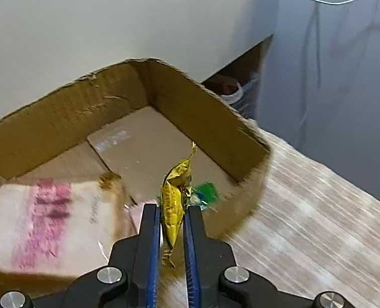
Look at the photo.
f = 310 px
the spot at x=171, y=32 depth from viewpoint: 437 mm
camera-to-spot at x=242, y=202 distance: 202 mm
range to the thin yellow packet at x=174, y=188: 122 mm
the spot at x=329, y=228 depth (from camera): 226 mm
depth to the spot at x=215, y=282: 80 mm
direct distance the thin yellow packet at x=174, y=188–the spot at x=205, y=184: 126 mm
